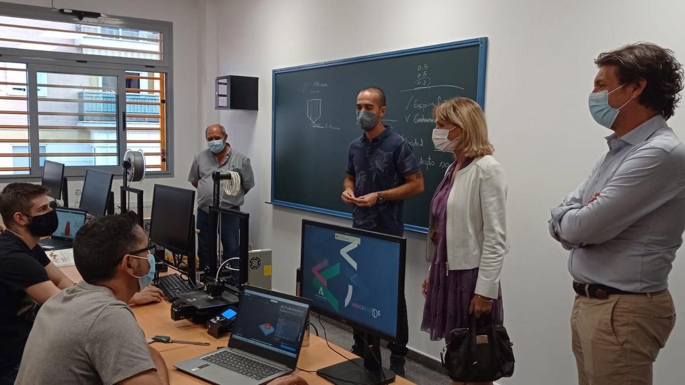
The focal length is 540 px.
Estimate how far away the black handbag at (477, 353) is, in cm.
206.8
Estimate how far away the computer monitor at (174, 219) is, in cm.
276.0
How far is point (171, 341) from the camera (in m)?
2.031
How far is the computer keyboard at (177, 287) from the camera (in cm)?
267.0
